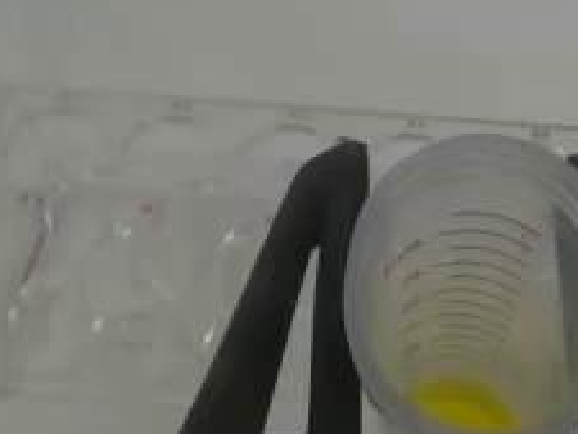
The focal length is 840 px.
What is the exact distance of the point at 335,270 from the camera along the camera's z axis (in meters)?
0.101

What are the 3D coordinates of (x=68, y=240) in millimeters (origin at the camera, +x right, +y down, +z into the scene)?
(-81, 9, 325)

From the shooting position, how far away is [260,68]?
35.8 centimetres

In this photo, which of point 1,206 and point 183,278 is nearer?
point 183,278

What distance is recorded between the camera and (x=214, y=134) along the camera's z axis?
0.340m

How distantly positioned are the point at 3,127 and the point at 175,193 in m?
0.084

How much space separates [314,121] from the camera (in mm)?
338

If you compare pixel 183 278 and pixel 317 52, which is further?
pixel 317 52

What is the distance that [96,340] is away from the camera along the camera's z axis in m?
0.302

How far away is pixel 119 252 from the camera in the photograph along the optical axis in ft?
1.040

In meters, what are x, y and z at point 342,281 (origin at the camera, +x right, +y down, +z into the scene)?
(0.007, 0.008, 0.099)

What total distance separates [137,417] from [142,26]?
17.4 cm

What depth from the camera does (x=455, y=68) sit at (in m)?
0.347

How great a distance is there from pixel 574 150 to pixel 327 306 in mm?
251

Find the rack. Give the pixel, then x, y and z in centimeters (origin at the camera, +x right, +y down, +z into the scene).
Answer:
[91, 247], at (-7.2, 1.1, 32.0)

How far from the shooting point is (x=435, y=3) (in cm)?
36.6

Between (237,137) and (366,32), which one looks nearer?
(237,137)
